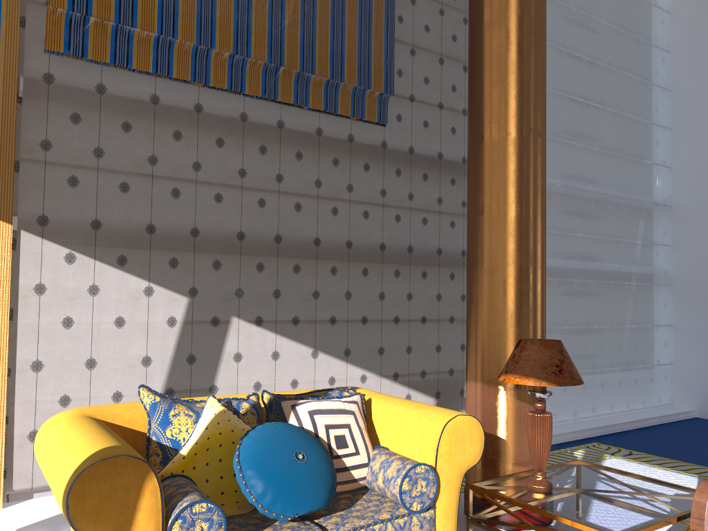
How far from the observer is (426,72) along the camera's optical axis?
18.7 ft

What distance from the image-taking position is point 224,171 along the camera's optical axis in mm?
4526

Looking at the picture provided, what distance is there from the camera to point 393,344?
5.38m

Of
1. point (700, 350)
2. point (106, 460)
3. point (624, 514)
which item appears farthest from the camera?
point (624, 514)

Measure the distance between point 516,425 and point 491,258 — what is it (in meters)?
1.01

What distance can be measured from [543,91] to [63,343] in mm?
3415

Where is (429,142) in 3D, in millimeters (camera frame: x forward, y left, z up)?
(5693, -580, 1206)

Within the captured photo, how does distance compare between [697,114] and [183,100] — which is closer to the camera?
[183,100]

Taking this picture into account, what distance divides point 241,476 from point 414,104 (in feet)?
13.3

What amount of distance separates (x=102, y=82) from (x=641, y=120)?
6146 mm

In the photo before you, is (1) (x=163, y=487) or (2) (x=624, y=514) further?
(2) (x=624, y=514)

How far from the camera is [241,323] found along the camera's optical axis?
457 centimetres

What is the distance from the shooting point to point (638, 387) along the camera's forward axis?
727cm

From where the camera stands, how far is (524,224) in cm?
373

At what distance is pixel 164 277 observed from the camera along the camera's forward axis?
4.25m

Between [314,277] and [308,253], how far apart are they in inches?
7.9

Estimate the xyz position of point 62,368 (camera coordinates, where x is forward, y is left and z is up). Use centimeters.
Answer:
(387, 192, -61)

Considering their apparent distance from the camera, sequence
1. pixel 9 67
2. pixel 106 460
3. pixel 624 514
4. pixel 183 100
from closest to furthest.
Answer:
pixel 106 460 → pixel 9 67 → pixel 183 100 → pixel 624 514

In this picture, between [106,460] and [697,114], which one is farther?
[697,114]

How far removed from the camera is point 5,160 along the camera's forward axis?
3.69 meters

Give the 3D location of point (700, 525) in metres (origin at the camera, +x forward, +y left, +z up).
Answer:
(2.80, -1.52, -1.16)

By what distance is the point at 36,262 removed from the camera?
3800 millimetres

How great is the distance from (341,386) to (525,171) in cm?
235
